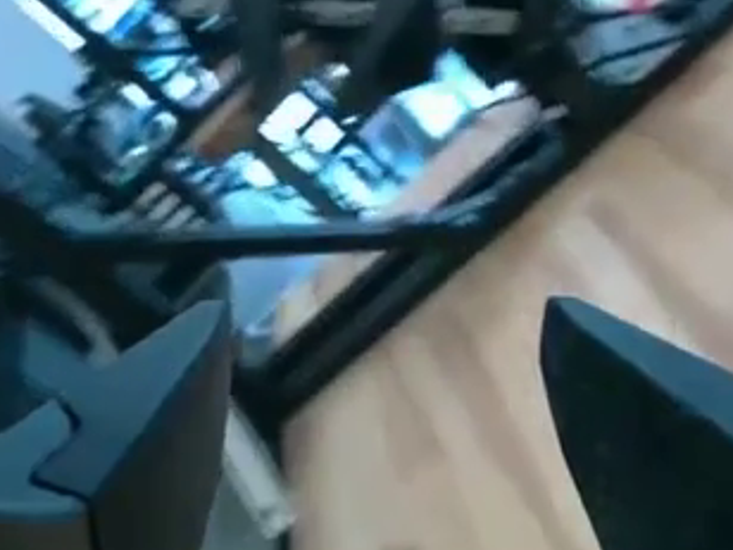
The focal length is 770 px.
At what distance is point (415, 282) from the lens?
0.636 metres

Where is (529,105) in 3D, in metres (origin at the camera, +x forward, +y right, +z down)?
(0.672, 0.142, -0.148)

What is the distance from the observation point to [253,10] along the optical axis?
0.347 m

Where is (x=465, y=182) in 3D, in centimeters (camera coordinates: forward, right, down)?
(66.7, 8.4, -8.1)

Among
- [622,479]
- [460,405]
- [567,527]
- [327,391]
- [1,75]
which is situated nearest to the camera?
[622,479]

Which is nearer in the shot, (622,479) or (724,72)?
(622,479)

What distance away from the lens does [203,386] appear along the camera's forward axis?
8.8 cm

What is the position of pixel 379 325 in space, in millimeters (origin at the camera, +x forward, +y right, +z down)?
(649, 10, 40)

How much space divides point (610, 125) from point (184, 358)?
1.846 feet

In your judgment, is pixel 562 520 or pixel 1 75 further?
pixel 1 75

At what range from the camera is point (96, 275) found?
57.9 cm

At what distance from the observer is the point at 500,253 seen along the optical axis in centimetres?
60.7

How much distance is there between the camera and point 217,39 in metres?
0.390

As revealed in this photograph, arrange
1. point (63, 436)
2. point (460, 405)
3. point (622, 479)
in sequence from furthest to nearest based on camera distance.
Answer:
point (460, 405), point (622, 479), point (63, 436)

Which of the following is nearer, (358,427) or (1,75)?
(358,427)

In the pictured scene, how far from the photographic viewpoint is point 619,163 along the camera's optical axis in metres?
0.567

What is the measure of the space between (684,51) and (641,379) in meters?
0.564

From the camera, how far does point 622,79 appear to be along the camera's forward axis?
0.582 metres

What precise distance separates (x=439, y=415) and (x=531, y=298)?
0.339ft

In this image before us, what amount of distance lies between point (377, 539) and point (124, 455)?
1.559 feet

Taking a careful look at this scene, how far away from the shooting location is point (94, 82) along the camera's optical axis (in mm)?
2103

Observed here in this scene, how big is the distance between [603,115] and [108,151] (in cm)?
153.8

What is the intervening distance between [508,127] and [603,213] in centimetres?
15.3
